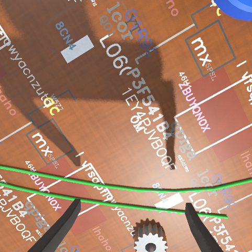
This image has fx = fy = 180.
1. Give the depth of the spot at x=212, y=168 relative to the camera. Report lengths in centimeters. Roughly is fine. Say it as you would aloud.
twenty centimetres
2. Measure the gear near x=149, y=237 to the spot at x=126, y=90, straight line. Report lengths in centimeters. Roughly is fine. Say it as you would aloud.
seventeen centimetres
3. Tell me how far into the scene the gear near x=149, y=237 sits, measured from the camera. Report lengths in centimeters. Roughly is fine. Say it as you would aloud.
twenty-one centimetres
